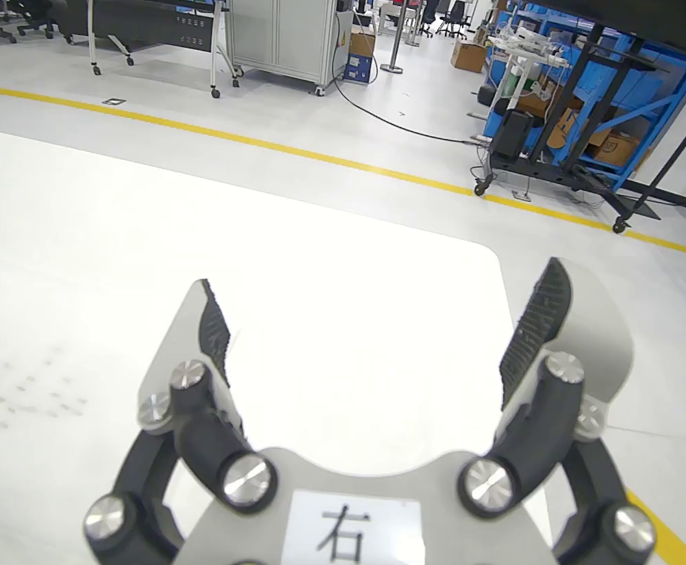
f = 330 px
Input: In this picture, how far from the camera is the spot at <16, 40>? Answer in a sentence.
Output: Its depth is about 2.95m.
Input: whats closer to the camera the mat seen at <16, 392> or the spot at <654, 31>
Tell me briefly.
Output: The mat seen at <16, 392>.
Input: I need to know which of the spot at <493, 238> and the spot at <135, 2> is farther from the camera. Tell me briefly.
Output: The spot at <135, 2>.
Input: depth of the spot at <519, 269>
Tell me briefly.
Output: About 1.55m.
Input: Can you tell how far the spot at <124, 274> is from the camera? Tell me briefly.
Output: 0.36m.
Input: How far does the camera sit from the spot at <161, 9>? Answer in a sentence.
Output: It's roughly 2.37m from the lens.
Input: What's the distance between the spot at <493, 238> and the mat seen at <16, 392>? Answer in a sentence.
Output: I get 1.83m.
